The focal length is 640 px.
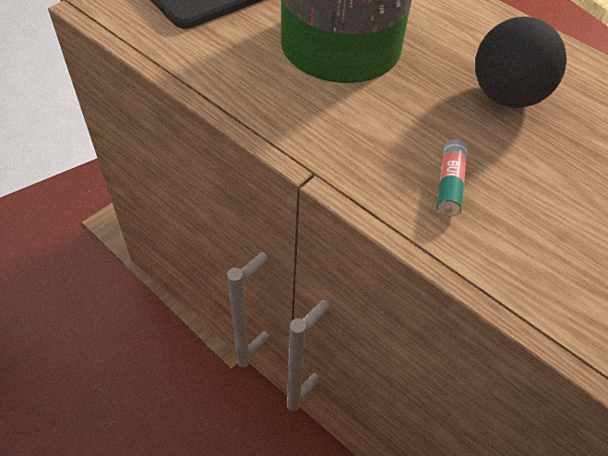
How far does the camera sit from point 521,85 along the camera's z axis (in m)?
0.390

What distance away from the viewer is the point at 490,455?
0.420 m

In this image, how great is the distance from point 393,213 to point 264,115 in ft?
0.360

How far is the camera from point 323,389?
1.846ft

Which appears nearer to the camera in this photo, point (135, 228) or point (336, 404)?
point (336, 404)

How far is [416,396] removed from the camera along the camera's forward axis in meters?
0.442

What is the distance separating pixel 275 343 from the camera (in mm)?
576

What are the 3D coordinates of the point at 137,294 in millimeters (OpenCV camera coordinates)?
(-185, 74, 720)

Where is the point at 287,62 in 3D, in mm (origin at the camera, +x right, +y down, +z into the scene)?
(-11, -115, 445)

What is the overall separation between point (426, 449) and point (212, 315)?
264mm

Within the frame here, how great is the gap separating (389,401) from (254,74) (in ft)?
0.849

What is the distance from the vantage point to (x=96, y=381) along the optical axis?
658 millimetres

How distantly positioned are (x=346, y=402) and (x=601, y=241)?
266 mm

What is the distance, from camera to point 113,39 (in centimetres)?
45.2

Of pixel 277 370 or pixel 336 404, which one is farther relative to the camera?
pixel 277 370

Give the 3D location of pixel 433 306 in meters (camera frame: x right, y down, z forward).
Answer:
(0.073, 0.044, 0.356)

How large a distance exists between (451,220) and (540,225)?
0.053m

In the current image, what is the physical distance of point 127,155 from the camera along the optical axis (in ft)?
1.776

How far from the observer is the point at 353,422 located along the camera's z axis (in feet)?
1.842

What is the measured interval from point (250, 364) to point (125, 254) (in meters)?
0.201
